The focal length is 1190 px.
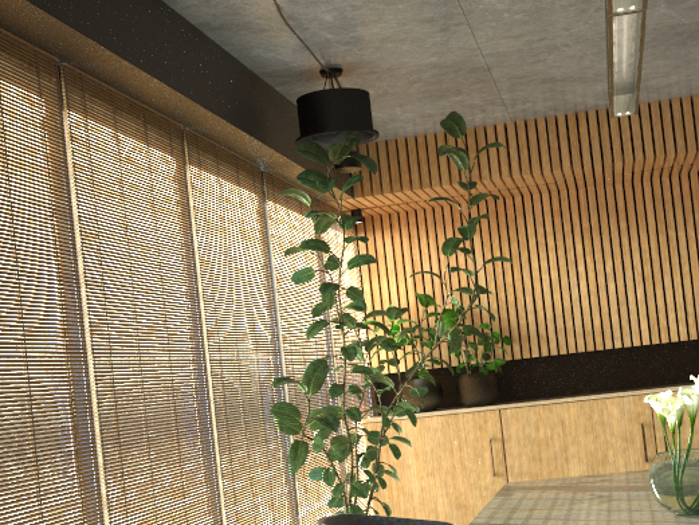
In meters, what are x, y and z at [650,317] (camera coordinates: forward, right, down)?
(10.16, 2.60, 0.47)

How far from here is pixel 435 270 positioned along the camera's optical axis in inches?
418

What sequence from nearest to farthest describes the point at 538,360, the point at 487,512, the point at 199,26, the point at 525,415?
the point at 487,512 < the point at 199,26 < the point at 525,415 < the point at 538,360

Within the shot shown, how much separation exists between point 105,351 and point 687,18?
3.98 meters

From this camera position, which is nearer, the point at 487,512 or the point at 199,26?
the point at 487,512

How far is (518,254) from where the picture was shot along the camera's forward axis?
10456 millimetres

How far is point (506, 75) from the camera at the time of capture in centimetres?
796

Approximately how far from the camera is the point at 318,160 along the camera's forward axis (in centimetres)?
718

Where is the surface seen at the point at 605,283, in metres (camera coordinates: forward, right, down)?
(10.47, 2.27, 0.19)

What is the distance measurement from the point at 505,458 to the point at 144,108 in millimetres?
4969

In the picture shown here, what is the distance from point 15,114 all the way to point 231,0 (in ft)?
5.17

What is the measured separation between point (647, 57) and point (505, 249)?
298cm

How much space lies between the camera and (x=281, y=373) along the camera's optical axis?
7.86 metres

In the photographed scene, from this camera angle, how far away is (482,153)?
372 inches

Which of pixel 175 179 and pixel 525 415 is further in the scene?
pixel 525 415

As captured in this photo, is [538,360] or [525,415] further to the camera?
[538,360]

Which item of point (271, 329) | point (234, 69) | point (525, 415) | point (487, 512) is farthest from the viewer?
point (525, 415)

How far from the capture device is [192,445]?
6.11 meters

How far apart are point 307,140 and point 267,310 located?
121 cm

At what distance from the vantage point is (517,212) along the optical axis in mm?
10489

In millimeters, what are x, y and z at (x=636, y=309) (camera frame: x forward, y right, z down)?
(10390, 2535, 413)

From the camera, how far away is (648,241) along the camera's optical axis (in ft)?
34.2

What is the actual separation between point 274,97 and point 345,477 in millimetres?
2771
